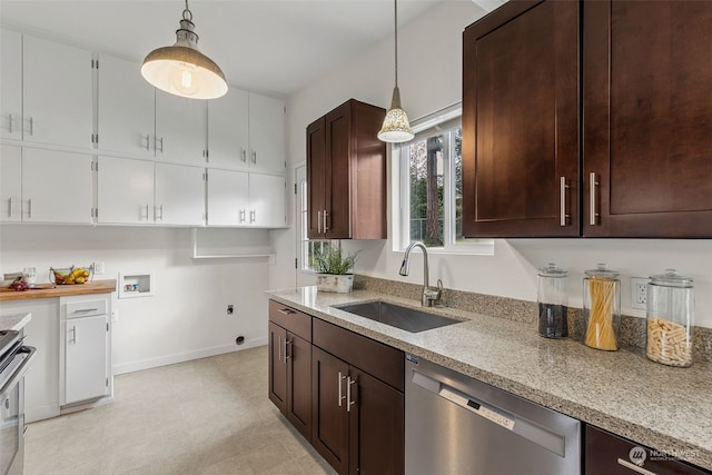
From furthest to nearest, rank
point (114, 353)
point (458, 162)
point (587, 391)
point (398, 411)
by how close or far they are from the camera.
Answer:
point (114, 353) → point (458, 162) → point (398, 411) → point (587, 391)

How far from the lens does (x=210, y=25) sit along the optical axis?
243 centimetres

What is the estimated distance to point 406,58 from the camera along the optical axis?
7.72 feet

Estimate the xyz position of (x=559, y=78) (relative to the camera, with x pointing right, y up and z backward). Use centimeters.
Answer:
(71, 56, -117)

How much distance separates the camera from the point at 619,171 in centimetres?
103

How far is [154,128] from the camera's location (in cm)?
312

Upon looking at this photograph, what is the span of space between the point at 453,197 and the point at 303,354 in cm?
139

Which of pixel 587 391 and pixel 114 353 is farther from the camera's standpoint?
pixel 114 353

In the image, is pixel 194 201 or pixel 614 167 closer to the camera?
pixel 614 167

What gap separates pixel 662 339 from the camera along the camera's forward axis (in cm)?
109

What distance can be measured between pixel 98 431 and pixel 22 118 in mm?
2387

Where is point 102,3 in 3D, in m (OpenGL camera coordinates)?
(-1.71, 1.58, -2.25)

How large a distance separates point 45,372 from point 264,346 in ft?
6.60

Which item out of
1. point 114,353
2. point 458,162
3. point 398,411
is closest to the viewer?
point 398,411

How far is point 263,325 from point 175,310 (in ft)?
3.27

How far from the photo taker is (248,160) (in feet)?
11.9

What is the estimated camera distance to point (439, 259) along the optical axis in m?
2.10

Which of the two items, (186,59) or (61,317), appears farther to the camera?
(61,317)

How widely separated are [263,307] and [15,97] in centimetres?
287

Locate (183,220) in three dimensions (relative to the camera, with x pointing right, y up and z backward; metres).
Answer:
(-1.69, 0.16, -3.26)

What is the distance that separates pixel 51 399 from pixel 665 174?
12.2 feet

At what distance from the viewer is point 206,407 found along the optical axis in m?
2.59

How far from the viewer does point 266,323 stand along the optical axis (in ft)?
13.4
